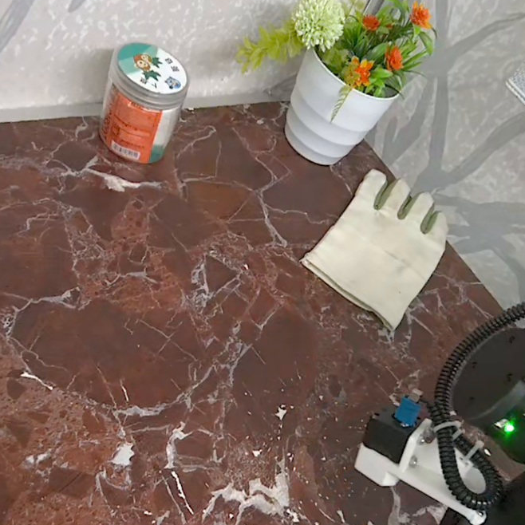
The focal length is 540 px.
- For the small jar seen at <149, 84>, the stationary target, which direction must the cream cloth glove seen at <378, 250> be moved horizontally in the image?
- left
- Getting the flower pot seen at <325, 134> to the small jar seen at <149, 84> means moving it which way on screen, right or left?
- left
- Is the gripper opening of 3 cm wide enough to fit around the small jar seen at <149, 84>? Return a boolean.
- false
- To reach the flower pot seen at <325, 134> in this image, which way should the cream cloth glove seen at <378, 250> go vertically?
- up
- Up or down in the image: which way must the cream cloth glove seen at <378, 250> move to reach the small jar seen at <149, 84>?
- up
